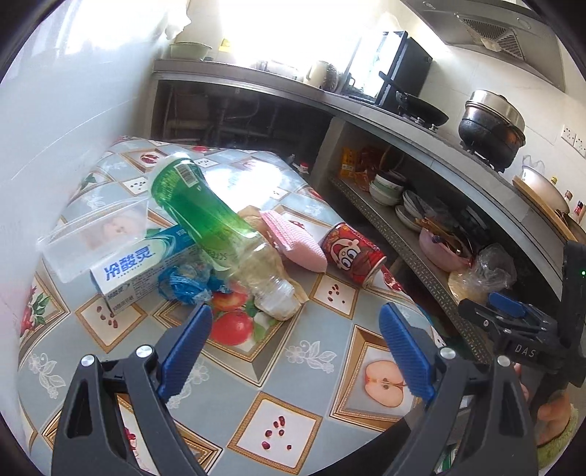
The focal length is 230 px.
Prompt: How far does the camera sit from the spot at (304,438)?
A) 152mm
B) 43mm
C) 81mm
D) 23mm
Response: A

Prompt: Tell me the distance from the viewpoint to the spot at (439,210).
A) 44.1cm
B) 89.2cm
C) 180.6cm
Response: B

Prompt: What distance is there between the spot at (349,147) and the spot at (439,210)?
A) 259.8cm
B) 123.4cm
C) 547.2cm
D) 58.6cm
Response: D

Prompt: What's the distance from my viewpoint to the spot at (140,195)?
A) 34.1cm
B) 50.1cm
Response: A

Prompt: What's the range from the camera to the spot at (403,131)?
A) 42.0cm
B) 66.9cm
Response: B

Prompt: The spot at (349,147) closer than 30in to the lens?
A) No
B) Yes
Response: A

